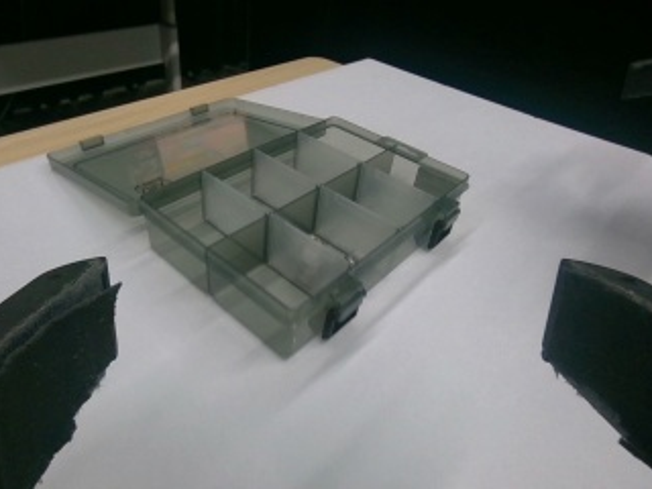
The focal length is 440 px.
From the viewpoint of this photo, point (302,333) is 0.231 metres away.
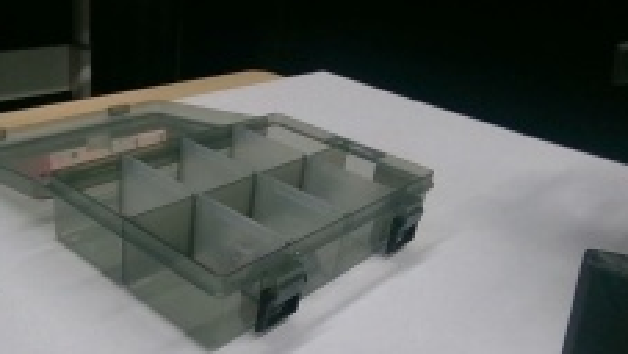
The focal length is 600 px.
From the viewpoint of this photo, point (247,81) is 0.732 metres away.
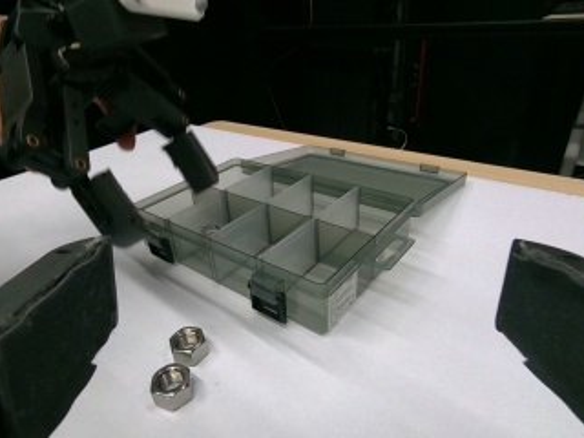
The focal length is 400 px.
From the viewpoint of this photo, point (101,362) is 0.235 metres away.
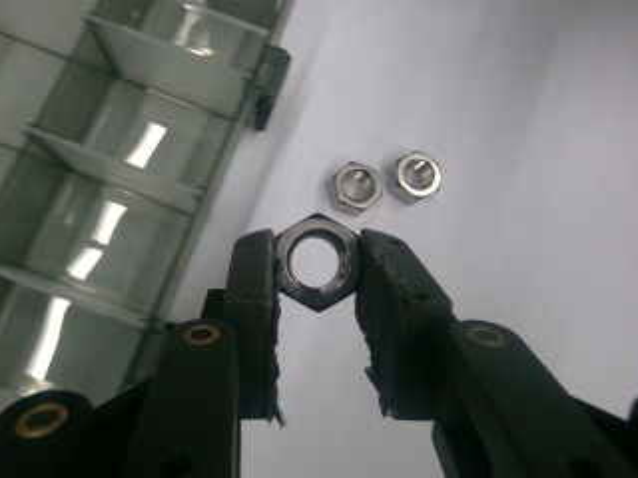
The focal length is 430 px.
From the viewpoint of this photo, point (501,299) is 0.210 metres away.
